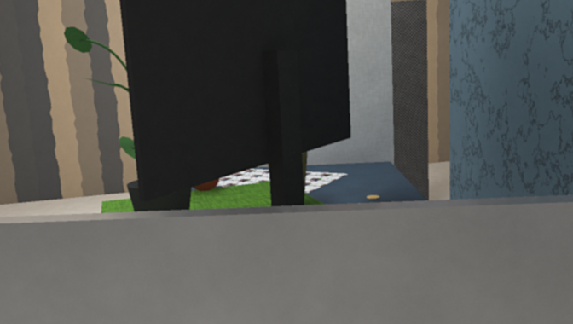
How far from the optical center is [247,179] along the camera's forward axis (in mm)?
1247

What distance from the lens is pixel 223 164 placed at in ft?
2.14

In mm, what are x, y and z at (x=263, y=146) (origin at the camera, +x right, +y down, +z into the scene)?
(-33, -23, 729)

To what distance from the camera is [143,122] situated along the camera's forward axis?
53.2 centimetres

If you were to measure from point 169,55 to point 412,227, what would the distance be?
0.34 metres

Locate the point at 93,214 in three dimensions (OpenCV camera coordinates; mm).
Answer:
(-150, 41, 391)

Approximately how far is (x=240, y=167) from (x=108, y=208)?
0.46 metres

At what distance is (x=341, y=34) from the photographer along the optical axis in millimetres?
932

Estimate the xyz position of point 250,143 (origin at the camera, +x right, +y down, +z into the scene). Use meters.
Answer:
(-0.050, -0.025, 0.699)

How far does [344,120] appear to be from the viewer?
37.76 inches

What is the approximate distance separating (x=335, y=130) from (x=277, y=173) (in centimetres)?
23.1

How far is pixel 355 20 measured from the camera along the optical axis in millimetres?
1345

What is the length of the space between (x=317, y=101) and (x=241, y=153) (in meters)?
0.23

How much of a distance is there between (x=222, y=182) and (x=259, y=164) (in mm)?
516

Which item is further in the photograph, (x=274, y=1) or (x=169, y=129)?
(x=274, y=1)

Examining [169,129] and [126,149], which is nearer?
[169,129]

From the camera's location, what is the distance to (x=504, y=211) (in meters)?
0.36

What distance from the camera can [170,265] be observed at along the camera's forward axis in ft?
1.24

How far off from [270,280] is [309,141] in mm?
485

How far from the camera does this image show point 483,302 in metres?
0.37
